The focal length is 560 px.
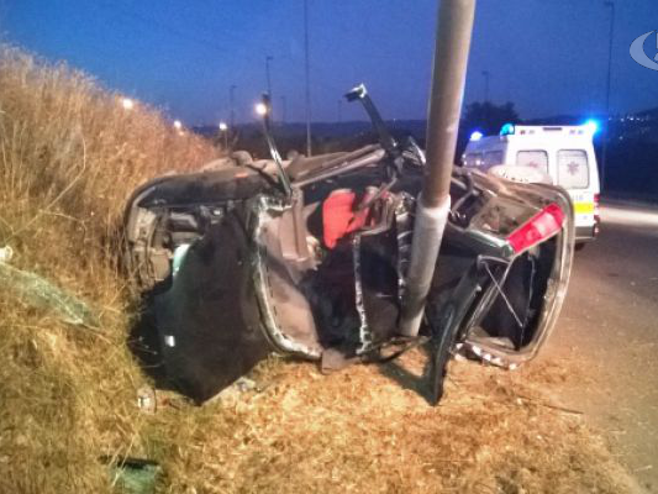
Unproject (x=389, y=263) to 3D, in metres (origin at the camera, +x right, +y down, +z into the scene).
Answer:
(0.40, 0.11, 3.73)

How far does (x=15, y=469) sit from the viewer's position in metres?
2.41

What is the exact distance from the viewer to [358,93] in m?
3.76

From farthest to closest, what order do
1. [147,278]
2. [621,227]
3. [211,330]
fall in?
[621,227], [147,278], [211,330]

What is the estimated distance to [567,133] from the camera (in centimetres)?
926

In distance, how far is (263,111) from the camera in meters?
3.48

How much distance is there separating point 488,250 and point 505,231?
6.2 inches

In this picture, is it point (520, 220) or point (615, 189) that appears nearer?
point (520, 220)

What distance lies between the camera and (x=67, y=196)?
4.36 m

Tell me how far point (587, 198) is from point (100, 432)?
26.7 ft

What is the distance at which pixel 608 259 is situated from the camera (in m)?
9.09

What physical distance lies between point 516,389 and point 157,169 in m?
5.09

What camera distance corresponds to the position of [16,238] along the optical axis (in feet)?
11.3

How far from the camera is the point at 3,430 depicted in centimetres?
252

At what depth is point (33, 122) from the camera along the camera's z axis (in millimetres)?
4725

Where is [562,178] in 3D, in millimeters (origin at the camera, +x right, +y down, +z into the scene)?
(3800, -1116, 9063)

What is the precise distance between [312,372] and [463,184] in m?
1.75

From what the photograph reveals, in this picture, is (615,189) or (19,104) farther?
(615,189)

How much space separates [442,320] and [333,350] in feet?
2.43

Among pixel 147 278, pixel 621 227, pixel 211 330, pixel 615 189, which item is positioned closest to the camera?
pixel 211 330

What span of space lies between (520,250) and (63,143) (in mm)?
3706

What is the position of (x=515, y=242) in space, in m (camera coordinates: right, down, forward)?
(1.12, -0.03, 3.34)

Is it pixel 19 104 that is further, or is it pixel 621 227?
pixel 621 227
